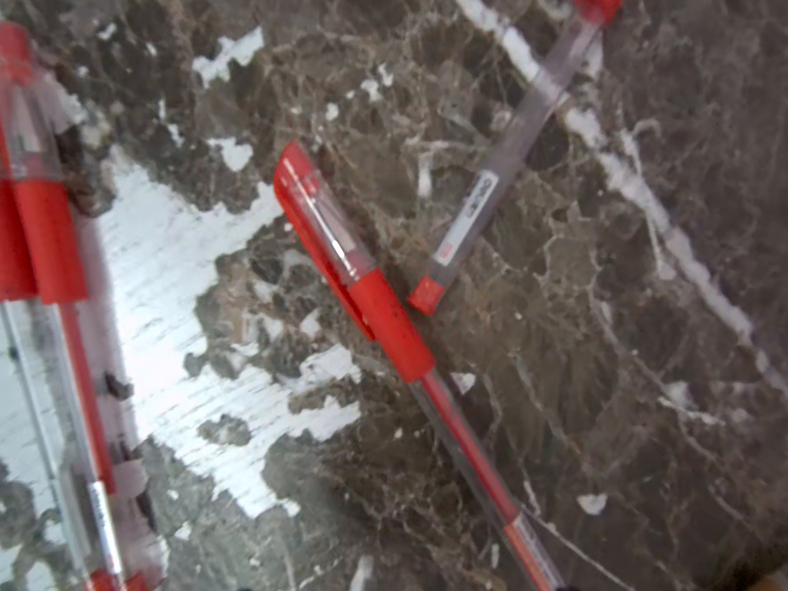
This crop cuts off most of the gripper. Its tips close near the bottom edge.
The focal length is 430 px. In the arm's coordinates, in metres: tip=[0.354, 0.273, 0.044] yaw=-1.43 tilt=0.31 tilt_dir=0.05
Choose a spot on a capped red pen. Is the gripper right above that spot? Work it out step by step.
Capped red pen: pixel (377, 306)
Going straight down, the gripper lands at: (416, 494)
Offset right in the picture ≈ -0.012 m
Offset up in the picture ≈ 0.053 m
Picture right, in the arm's axes = (cos(yaw), sin(yaw)) = (cos(-1.43), sin(-1.43)) = (0.140, -0.990)
Picture up, in the arm's axes = (-sin(yaw), cos(yaw)) = (0.990, 0.140)
Move = offset right × picture right + offset up × picture up = -0.012 × (0.140, -0.990) + 0.053 × (0.990, 0.140) = (0.051, 0.019) m
Target = tip + move = (0.354, 0.273) + (0.051, 0.019) = (0.405, 0.292) m
Distance to move = √(0.051² + 0.019²) = 0.054 m
Lined up (within 0.02 m)? 0.054 ≥ 0.02, so no
